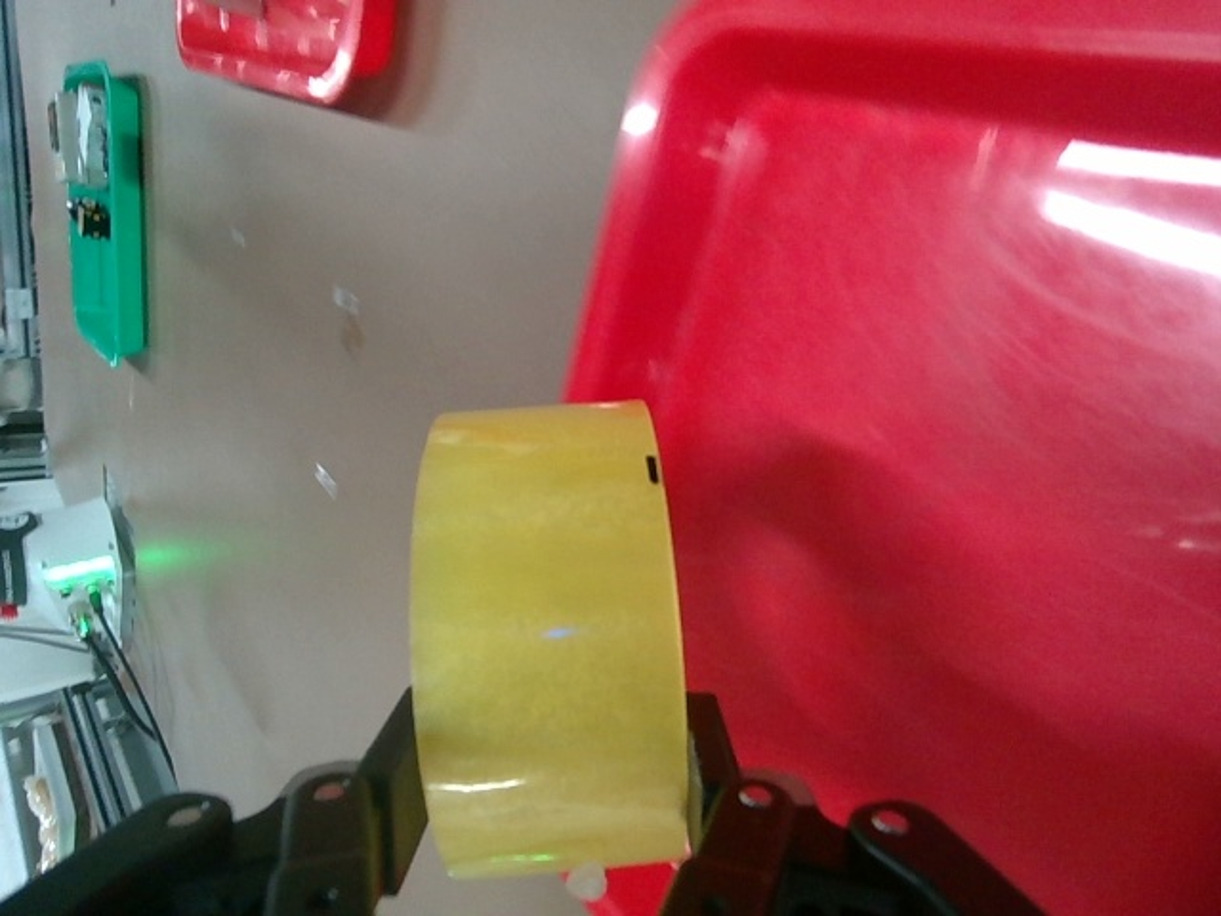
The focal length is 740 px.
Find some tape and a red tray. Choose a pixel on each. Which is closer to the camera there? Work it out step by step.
Tape: pixel (544, 611), depth ~ 12.8 cm
Red tray: pixel (916, 479), depth ~ 21.2 cm
Comparison: 12.8 < 21.2
Closer to the camera: tape
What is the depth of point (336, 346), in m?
0.491
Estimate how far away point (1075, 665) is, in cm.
18.6
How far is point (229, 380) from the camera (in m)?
0.654
